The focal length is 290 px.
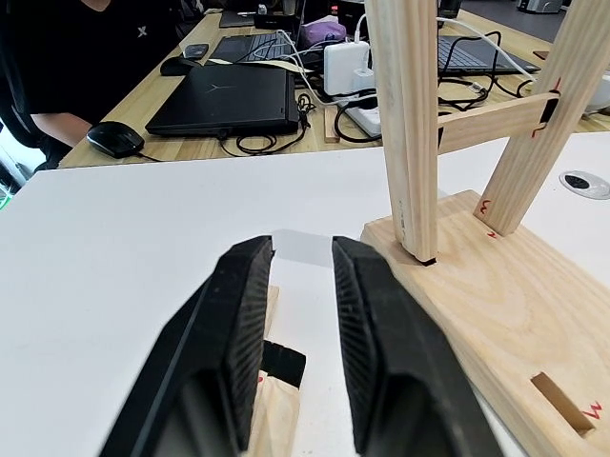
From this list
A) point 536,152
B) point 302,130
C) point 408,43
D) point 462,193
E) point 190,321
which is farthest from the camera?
point 302,130

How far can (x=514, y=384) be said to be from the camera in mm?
183

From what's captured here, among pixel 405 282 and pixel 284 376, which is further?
pixel 405 282

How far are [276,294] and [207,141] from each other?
1.135 ft

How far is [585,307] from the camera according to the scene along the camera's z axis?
218 mm

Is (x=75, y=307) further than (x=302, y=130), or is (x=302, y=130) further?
(x=302, y=130)

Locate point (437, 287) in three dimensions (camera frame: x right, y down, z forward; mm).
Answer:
(110, 42, 236)

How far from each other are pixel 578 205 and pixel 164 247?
0.472m

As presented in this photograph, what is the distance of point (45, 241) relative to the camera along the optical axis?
0.329 metres

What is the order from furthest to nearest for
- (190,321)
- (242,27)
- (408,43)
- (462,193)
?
1. (242,27)
2. (462,193)
3. (408,43)
4. (190,321)

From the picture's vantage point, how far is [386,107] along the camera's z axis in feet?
0.594

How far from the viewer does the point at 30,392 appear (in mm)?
214

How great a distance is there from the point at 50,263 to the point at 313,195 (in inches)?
11.68

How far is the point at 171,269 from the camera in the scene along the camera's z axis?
0.959ft

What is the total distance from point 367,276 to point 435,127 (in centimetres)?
14.4

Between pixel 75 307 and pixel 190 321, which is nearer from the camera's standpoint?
pixel 190 321

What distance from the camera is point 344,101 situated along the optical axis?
54.2cm

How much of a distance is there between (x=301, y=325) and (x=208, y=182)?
0.252m

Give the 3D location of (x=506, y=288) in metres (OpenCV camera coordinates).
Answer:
(0.163, 0.042, 0.232)

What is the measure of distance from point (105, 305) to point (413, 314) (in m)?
0.293

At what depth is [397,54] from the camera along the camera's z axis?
151 millimetres

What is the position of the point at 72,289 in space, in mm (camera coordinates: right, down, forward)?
(-222, 52, 279)

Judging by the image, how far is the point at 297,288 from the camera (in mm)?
270
